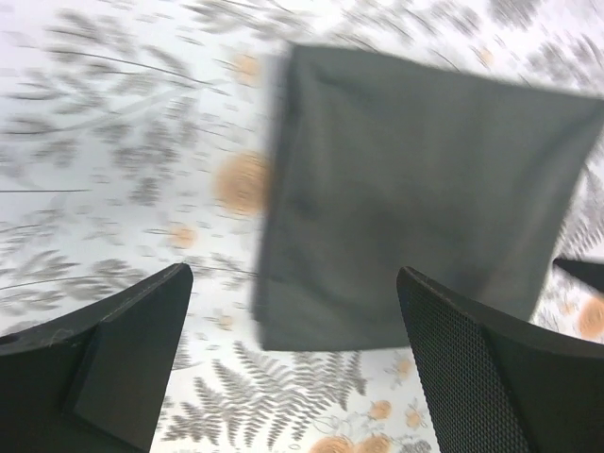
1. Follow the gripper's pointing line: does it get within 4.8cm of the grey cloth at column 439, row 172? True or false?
False.
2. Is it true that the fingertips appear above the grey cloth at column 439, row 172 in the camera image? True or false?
False.
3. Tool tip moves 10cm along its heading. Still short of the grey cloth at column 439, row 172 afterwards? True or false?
True.
